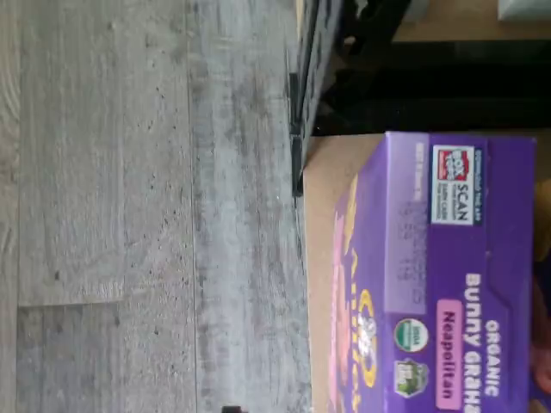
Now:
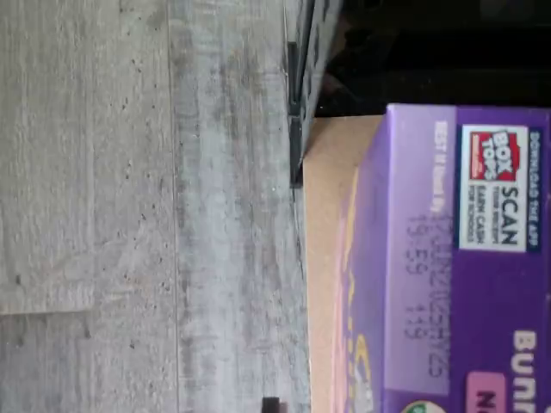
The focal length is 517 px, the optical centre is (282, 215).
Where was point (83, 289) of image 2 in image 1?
[113, 283]
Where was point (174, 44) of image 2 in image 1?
[192, 74]
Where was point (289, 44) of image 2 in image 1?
[291, 74]
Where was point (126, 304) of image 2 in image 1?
[151, 296]
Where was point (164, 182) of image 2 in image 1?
[184, 192]
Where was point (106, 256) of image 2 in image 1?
[134, 255]
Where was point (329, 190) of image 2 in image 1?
[325, 196]
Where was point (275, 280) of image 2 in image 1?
[280, 275]
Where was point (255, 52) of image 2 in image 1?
[261, 80]
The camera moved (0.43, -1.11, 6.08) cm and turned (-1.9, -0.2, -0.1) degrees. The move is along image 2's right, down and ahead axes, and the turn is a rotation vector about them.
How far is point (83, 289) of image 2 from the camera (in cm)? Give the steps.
Match in image 1: (113, 283)
Lens distortion: small
Without the rotation = (113, 283) rotated by (1.9, 0.2, 0.1) degrees = (116, 265)
Disparity in x = 116 - 83 = 33 px
Pixels from centre = 116 - 282 = -166 px
Depth = (focal length * move right - pixels from centre * move ahead) / disparity = (517 * 0.43 - (-166) * 6.08) / 33 = (222.31 - (-1009.28)) / 33 = 1231.59 / 33 = 37.3 cm
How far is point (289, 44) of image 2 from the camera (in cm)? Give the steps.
Match in image 1: (291, 74)
Lens distortion: small
Without the rotation = (291, 74) rotated by (1.9, 0.2, 0.1) degrees = (293, 55)
Disparity in y = 55 - 44 = 11 px
Pixels from centre = 55 - 215 = -160 px
Depth = (focal length * move down - pixels from centre * move ahead) / disparity = (517 * (-1.11) - (-160) * 6.08) / 11 = (-573.87 - (-972.8)) / 11 = 398.93 / 11 = 36.3 cm
